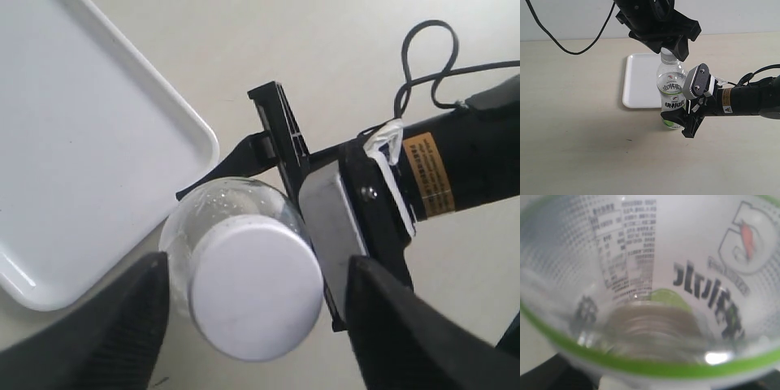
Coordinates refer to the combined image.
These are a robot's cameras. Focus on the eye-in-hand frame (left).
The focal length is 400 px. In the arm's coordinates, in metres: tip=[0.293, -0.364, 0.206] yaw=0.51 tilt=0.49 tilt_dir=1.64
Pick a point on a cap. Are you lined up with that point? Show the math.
Cap: pixel (255, 288)
Spot straight below the gripper: (263, 283)
Gap right in the image ≈ -0.003 m
Gap up in the image ≈ -0.001 m
Image right, in the arm's axes = (cos(yaw), sin(yaw)) = (cos(0.51), sin(0.51)) = (0.873, 0.488)
Image up, in the arm's axes = (-sin(yaw), cos(yaw)) = (-0.488, 0.873)
Move = gap right × image right + gap up × image up = -0.003 × (0.873, 0.488) + (-0.001) × (-0.488, 0.873) = (-0.002, -0.002) m
Target = tip + move = (0.293, -0.364) + (-0.002, -0.002) = (0.291, -0.366) m
Distance to move = √((-0.002)² + (-0.002)²) = 0.003 m
Lined up (within 0.02 m)? 0.003 < 0.02, so yes
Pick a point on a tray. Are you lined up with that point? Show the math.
Tray: pixel (81, 147)
Spot straight below the gripper: (263, 283)
Gap right in the image ≈ -0.097 m
Gap up in the image ≈ 0.073 m
Image right, in the arm's axes = (cos(yaw), sin(yaw)) = (cos(0.51), sin(0.51)) = (0.873, 0.488)
Image up, in the arm's axes = (-sin(yaw), cos(yaw)) = (-0.488, 0.873)
Move = gap right × image right + gap up × image up = -0.097 × (0.873, 0.488) + 0.073 × (-0.488, 0.873) = (-0.120, 0.016) m
Target = tip + move = (0.293, -0.364) + (-0.120, 0.016) = (0.173, -0.348) m
Distance to move = √((-0.120)² + 0.016²) = 0.121 m
Lined up (within 0.02 m)? 0.121 ≥ 0.02, so no
